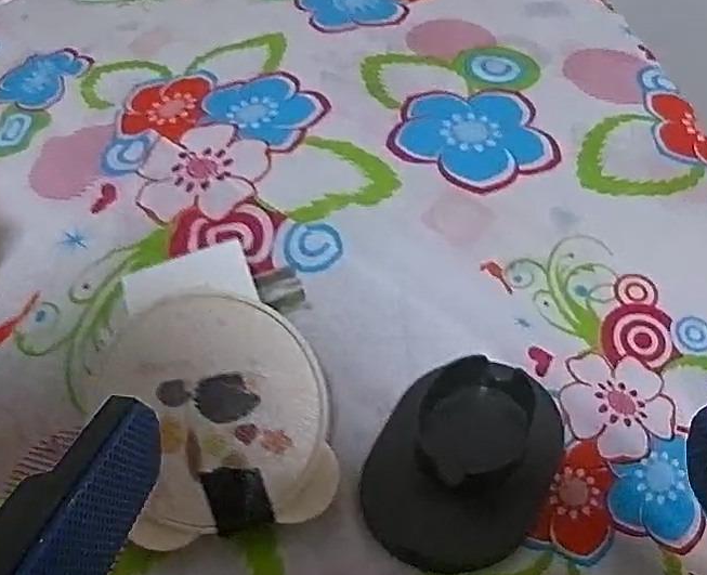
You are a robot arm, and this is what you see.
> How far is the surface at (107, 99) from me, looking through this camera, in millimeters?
362 mm
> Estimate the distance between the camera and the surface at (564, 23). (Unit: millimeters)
386 mm
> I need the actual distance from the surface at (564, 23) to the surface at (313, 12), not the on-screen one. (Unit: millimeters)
165 mm
